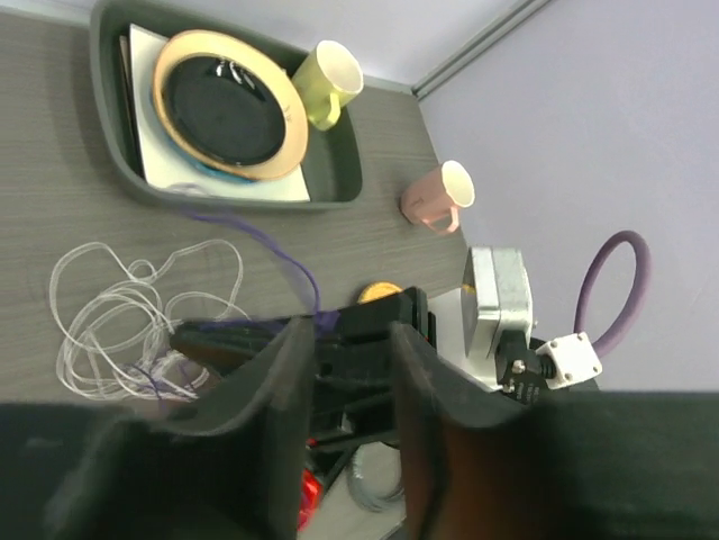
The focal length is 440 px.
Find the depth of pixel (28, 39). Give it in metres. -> approx. 0.469m
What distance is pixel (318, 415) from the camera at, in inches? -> approx. 9.2in
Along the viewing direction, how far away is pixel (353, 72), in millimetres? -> approx. 630mm
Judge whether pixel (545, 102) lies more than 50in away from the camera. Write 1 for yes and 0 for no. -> 0
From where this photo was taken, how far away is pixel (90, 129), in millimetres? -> approx. 483mm
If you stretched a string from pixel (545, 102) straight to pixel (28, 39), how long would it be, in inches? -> approx. 30.2in
